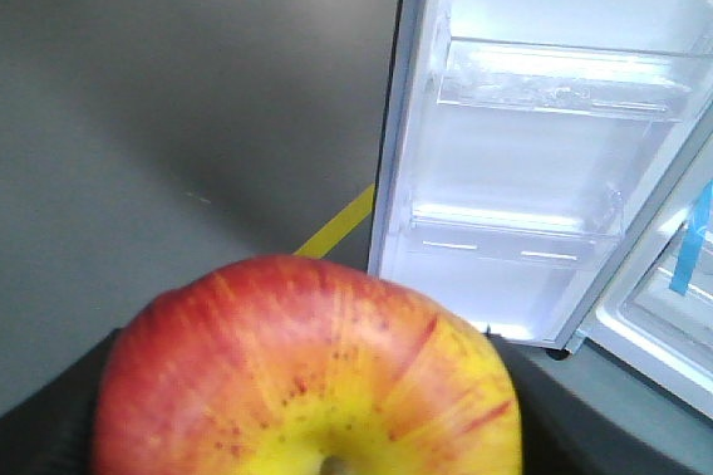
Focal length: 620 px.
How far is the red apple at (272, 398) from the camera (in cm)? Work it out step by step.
Physical size: about 6.1 cm
Edges: (99, 398), (515, 398)
Size in pixels = 515 - 99 = 416 px
Depth = focal length * physical size / size in pixels = 620 * 6.1 / 416 = 9.1 cm
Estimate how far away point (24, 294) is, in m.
1.33
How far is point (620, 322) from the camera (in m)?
1.18
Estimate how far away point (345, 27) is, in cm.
194.8
